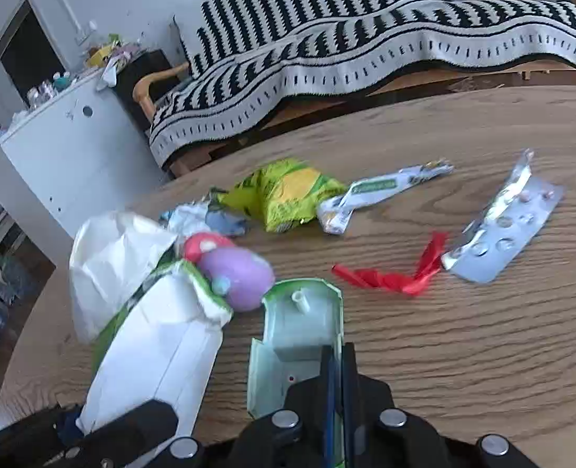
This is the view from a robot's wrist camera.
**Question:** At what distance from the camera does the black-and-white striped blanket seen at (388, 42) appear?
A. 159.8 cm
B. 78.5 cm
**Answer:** B

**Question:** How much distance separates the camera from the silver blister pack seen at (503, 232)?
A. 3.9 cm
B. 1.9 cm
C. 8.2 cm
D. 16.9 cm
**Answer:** D

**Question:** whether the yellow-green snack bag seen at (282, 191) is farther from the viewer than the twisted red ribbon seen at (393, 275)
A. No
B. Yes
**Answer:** B

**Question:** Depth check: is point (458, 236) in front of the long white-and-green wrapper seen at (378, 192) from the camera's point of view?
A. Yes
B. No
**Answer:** A

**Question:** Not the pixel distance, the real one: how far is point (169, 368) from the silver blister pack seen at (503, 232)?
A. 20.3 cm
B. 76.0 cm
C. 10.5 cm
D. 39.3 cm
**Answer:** A

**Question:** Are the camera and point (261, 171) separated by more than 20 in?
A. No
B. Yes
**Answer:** A

